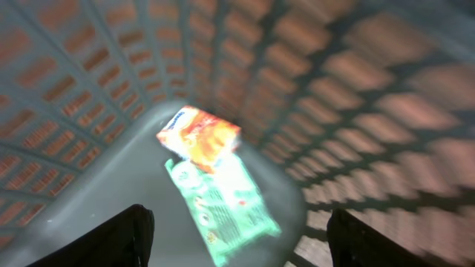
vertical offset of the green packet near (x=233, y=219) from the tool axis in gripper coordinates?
11.9 centimeters down
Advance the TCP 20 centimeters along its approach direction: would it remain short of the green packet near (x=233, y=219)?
no
